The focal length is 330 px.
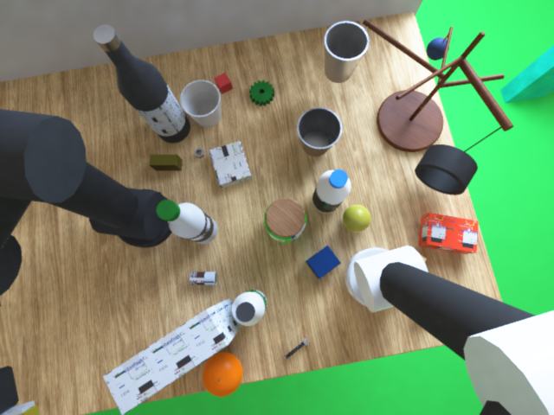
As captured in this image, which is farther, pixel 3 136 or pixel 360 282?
pixel 360 282

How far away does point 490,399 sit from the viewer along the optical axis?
25.8 centimetres

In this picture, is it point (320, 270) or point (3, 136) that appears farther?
point (320, 270)

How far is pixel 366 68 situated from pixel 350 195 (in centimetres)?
31.0

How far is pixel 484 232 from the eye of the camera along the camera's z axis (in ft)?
5.319

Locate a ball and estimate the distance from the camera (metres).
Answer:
[436, 48], 0.660 metres

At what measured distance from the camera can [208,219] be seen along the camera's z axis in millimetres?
622

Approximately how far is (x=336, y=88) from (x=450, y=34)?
24.3 centimetres

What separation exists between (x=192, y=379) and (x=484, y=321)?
55.2 centimetres

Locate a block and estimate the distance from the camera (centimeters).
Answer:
(223, 83), 74.2 centimeters

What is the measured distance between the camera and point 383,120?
73.4cm

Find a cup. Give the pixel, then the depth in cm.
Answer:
(318, 130), 74.1 cm

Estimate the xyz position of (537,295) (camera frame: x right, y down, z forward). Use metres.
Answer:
(1.227, 0.414, 1.560)

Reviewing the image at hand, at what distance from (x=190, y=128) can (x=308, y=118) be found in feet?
0.886

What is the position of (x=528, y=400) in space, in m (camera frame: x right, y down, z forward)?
(0.161, 0.124, 0.212)

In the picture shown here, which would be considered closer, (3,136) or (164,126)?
(3,136)

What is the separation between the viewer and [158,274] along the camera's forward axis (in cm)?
69.0

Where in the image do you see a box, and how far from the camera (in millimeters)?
(172, 356), 464 millimeters

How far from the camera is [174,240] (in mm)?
703

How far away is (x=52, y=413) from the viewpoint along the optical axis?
641mm

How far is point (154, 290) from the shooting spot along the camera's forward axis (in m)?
0.684
